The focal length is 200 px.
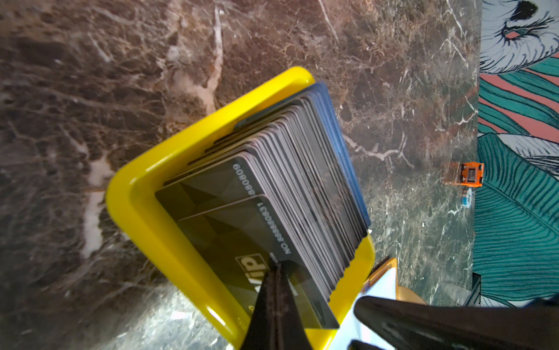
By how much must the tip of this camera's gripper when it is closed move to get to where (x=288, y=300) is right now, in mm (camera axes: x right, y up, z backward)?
(6, 5, 21)

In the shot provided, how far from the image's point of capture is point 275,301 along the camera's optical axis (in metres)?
0.07

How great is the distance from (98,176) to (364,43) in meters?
0.23

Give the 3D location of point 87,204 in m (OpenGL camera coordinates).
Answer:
(-0.078, -0.014, -0.082)

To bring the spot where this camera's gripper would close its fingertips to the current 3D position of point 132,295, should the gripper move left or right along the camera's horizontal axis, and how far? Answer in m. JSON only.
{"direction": "left", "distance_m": 0.066}

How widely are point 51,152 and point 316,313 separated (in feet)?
0.43

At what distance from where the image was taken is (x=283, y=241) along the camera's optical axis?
0.08m

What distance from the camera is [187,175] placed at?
0.09 metres

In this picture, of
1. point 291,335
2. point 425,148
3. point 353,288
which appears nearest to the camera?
point 291,335

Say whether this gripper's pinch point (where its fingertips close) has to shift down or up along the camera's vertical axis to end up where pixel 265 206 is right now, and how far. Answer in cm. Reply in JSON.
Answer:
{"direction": "up", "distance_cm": 3.7}

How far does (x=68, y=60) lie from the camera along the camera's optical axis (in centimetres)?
7.7

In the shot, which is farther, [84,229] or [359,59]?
[359,59]

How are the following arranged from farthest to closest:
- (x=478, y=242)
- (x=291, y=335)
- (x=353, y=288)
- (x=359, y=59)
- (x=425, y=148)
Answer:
(x=478, y=242)
(x=425, y=148)
(x=359, y=59)
(x=353, y=288)
(x=291, y=335)

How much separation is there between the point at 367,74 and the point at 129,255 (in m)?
0.23

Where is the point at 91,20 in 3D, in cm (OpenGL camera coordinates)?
(-7.5, 5.7, -8.1)

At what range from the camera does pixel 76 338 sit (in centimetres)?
8.2

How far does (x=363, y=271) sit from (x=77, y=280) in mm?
153

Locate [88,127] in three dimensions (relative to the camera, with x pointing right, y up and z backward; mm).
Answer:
(-77, 16, -81)

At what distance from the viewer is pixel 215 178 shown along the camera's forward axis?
78mm

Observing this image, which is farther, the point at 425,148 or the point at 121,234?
the point at 425,148

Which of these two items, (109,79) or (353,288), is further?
(353,288)

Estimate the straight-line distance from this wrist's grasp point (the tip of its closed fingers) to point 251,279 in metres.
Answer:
0.01

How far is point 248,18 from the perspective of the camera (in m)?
0.12

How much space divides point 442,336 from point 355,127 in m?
0.15

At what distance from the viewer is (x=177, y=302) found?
10.4 cm

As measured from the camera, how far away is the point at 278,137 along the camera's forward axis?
80 millimetres

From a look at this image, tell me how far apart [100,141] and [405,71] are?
0.992ft
